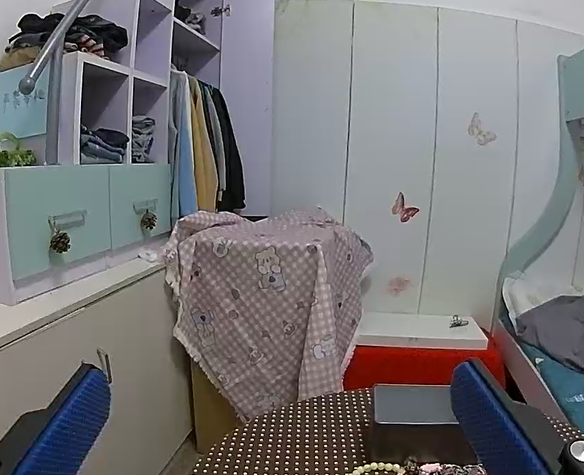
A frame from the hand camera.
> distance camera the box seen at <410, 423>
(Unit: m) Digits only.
0.440
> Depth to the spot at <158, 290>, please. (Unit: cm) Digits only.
120.5
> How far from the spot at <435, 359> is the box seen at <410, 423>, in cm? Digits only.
126.1
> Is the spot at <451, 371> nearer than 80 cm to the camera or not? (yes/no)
No
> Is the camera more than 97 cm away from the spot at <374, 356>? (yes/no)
Yes
